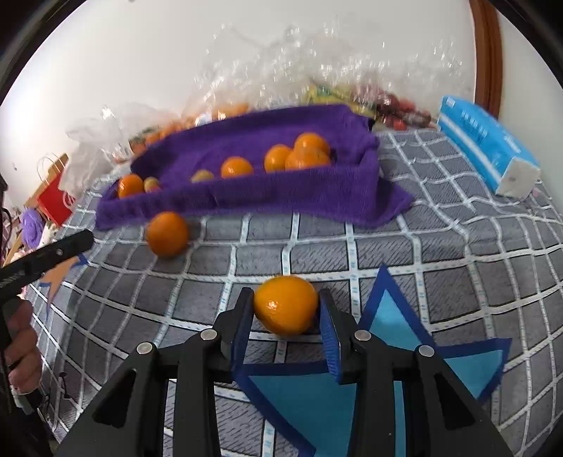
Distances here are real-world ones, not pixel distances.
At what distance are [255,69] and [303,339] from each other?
0.45m

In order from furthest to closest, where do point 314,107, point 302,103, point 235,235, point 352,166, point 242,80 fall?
point 242,80 → point 302,103 → point 314,107 → point 235,235 → point 352,166

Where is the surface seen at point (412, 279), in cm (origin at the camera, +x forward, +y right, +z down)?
(11.6, 7.8, 2.5)

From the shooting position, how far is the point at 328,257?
14.0 centimetres

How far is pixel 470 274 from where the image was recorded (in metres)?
0.10

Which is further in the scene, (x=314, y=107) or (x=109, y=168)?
(x=109, y=168)

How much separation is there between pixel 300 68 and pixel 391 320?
40.2 centimetres

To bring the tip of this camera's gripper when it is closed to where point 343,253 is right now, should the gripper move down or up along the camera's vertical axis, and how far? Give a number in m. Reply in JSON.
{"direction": "up", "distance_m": 0.027}

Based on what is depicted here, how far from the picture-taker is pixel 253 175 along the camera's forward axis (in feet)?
0.55

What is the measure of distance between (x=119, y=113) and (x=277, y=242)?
43.6cm

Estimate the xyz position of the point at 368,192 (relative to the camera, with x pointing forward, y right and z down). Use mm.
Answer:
(149, 61, -34)

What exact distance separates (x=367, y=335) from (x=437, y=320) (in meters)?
0.06

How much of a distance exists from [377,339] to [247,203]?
14.7 cm

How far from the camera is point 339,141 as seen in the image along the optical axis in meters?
0.24

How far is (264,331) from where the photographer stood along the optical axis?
4.71 inches

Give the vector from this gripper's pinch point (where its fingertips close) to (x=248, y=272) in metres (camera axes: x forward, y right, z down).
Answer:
(0.020, -0.027, -0.014)

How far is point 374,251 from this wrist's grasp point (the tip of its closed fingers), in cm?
6.3

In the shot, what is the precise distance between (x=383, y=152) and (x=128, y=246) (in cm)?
31.1

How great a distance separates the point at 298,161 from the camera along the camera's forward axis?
17.6 centimetres

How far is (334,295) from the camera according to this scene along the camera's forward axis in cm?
12.6

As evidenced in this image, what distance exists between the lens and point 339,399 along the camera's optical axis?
0.273 ft

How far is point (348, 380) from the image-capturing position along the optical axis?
0.209 feet

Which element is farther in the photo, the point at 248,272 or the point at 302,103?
the point at 302,103

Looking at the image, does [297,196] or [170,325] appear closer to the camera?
[170,325]

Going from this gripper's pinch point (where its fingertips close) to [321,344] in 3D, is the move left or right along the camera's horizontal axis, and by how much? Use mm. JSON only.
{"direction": "right", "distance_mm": 18}

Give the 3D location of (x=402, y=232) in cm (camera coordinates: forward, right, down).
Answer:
(14.1, 8.5, -0.5)

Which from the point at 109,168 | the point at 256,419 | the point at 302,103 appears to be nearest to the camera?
the point at 256,419
